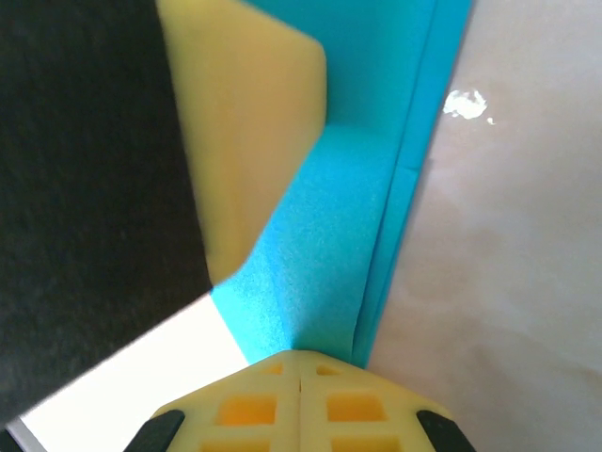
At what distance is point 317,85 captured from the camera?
0.061 meters

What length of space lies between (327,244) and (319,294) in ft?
0.041

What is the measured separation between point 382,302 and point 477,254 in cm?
2.1

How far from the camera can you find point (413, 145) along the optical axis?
61mm

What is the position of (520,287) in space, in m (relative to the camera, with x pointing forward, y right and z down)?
(0.060, 0.036, 0.009)

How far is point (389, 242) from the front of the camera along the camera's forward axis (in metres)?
0.068

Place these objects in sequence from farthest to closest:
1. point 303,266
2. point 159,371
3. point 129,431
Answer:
point 129,431
point 159,371
point 303,266

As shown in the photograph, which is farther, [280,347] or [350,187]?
[280,347]

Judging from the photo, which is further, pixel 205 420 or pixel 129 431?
pixel 129 431

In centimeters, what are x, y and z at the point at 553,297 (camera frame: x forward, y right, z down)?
(5.8, 4.0, 1.1)

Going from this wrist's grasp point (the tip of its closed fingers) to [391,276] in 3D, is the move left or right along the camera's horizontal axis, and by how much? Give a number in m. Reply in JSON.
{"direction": "right", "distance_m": 0.017}

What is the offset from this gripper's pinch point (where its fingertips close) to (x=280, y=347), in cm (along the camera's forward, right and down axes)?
(0.2, -0.6, -0.5)

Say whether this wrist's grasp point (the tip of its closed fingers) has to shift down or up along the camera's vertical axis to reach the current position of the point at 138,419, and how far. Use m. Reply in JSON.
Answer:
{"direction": "down", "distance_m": 0.044}

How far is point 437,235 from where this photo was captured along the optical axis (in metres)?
0.065

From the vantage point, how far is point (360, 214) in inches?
2.77

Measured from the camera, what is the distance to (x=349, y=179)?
6.9 centimetres

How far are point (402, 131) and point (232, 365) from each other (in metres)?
0.082

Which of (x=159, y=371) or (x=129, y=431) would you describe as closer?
(x=159, y=371)

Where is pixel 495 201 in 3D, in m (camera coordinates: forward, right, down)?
(0.059, 0.031, -0.004)

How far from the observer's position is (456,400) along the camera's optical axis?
72 millimetres

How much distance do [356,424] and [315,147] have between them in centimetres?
4.9

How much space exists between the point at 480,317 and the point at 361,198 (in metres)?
0.030

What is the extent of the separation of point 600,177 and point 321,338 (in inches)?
2.38

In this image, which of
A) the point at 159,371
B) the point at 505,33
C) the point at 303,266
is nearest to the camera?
the point at 505,33

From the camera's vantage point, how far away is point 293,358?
0.278 ft

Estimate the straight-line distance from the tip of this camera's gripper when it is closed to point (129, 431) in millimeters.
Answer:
118

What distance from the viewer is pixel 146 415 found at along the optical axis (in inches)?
5.87
